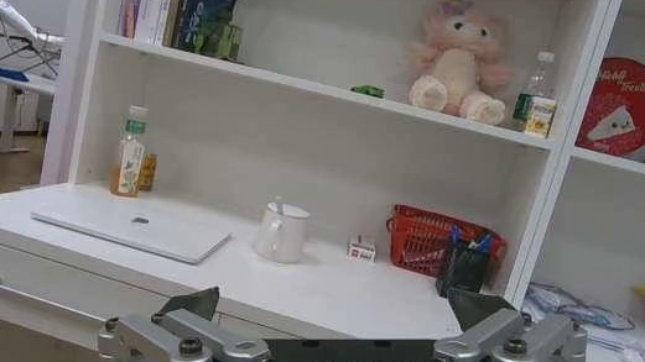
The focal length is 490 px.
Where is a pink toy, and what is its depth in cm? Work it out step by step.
Position in the image: (461, 71)
Edge pixels: (414, 52), (506, 66)
Apparent span = √((506 - 414)² + (66 - 52)²) = 93 px
True span ≈ 20.2 cm
Depth = focal length × true span / apparent span = 490 × 20.2 / 93 = 106.4 cm
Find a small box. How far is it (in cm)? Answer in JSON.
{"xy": [359, 245], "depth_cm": 109.0}
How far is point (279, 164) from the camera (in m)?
1.257
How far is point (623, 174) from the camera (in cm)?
113.5
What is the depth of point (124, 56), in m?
1.147
